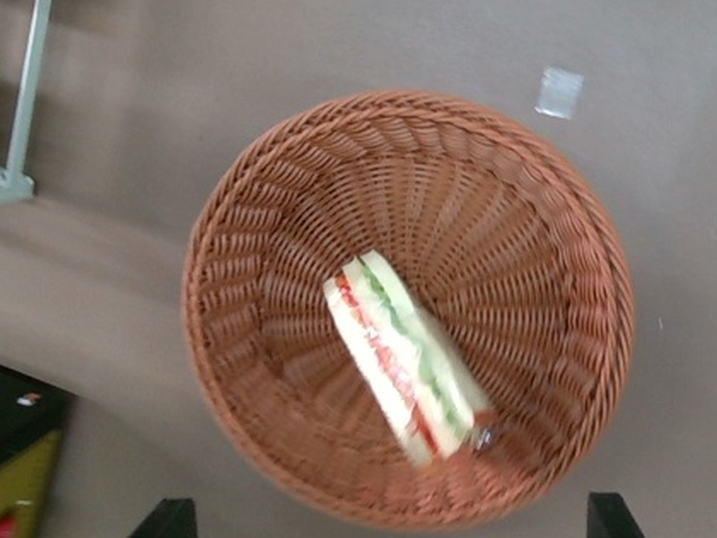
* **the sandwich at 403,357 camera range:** 0.396 metres.
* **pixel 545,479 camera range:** 0.430 metres.
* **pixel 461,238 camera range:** 0.452 metres.
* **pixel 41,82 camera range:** 0.503 metres.
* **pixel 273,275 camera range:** 0.484 metres.
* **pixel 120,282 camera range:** 0.523 metres.
